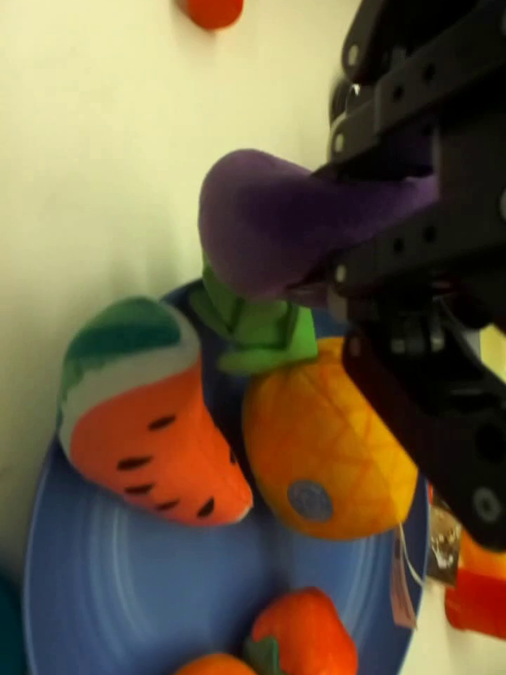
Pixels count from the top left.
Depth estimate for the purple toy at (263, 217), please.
14.5 cm
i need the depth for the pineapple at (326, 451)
22.5 cm
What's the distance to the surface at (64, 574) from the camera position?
19.8 cm
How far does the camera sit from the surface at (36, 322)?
22.1 cm
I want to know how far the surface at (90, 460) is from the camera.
17.5 cm
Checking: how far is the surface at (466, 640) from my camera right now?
40.5 cm
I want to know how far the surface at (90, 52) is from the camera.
25.8 cm
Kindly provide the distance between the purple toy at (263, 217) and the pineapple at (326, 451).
11.9 cm
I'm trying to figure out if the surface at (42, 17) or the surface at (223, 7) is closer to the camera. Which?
the surface at (42, 17)
